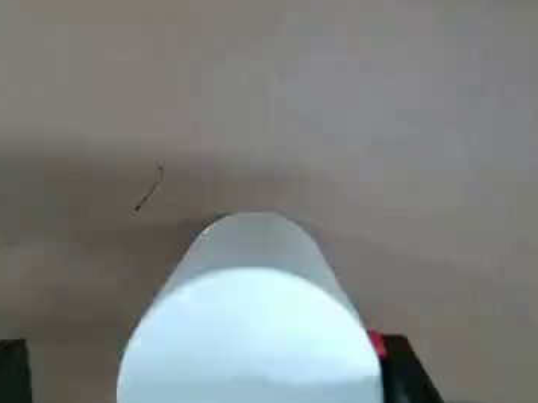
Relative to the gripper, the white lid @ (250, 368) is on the right.
